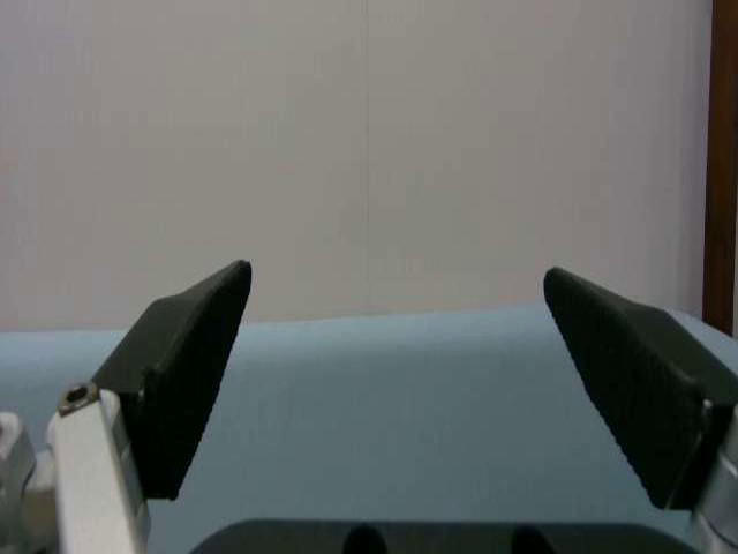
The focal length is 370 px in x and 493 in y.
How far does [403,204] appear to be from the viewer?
654 millimetres

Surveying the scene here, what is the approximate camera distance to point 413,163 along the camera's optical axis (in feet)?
2.172

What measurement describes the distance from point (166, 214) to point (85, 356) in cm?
18.7

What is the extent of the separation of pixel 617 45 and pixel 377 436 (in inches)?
28.67

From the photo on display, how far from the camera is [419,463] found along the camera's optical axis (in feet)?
2.048

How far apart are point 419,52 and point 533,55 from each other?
22.0 cm

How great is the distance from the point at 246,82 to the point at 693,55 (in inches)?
34.31

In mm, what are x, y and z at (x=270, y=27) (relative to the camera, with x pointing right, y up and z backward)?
(-158, 312, -614)

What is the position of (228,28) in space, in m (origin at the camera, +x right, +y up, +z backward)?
(-0.222, 0.303, -0.599)

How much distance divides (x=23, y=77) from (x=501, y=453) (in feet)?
2.792

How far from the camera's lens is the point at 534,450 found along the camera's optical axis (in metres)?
0.628

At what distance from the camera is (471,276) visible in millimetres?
677

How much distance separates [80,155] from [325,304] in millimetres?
415

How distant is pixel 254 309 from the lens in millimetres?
612

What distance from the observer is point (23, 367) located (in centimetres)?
49.9

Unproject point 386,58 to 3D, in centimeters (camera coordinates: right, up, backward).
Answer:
(3.7, 29.2, -65.7)

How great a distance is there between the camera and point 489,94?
2.279 ft

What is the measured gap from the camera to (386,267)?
2.102 feet
